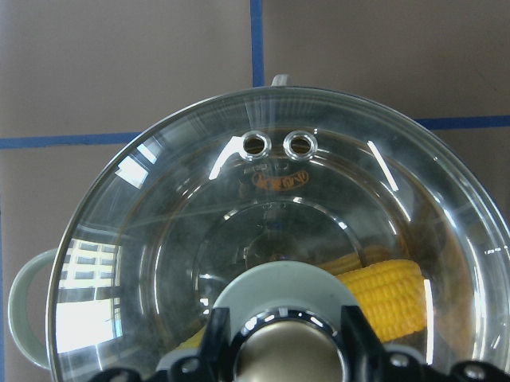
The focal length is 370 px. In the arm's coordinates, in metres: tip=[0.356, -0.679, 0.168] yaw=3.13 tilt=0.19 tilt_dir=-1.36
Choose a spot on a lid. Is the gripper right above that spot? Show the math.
Lid: pixel (250, 178)
Going straight down, the gripper lands at: (284, 326)
Error right in the picture ≈ -0.019 m
Error up in the picture ≈ 0.077 m
Picture right, in the arm's axes = (cos(yaw), sin(yaw)) = (cos(3.13), sin(3.13)) = (-1.000, 0.012)
Picture up, in the arm's axes = (-sin(yaw), cos(yaw)) = (-0.012, -1.000)
Move = error right × picture right + error up × picture up = -0.019 × (-1.000, 0.012) + 0.077 × (-0.012, -1.000) = (0.018, -0.077) m
New position = tip + move = (0.356, -0.679) + (0.018, -0.077) = (0.374, -0.756) m
Length of the move = √(0.018² + (-0.077)²) = 0.079 m
Lined up (within 0.02 m)? 0.079 ≥ 0.02, so no
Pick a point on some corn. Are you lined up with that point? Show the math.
Corn: pixel (388, 290)
Going straight down, the gripper lands at: (284, 326)
Error right in the picture ≈ 0.065 m
Error up in the picture ≈ 0.003 m
Picture right, in the arm's axes = (cos(yaw), sin(yaw)) = (cos(3.13), sin(3.13)) = (-1.000, 0.012)
Picture up, in the arm's axes = (-sin(yaw), cos(yaw)) = (-0.012, -1.000)
Move = error right × picture right + error up × picture up = 0.065 × (-1.000, 0.012) + 0.003 × (-0.012, -1.000) = (-0.065, -0.002) m
New position = tip + move = (0.356, -0.679) + (-0.065, -0.002) = (0.291, -0.681) m
Length of the move = √((-0.065)² + (-0.002)²) = 0.065 m
Lined up (within 0.02 m)? 0.065 ≥ 0.02, so no
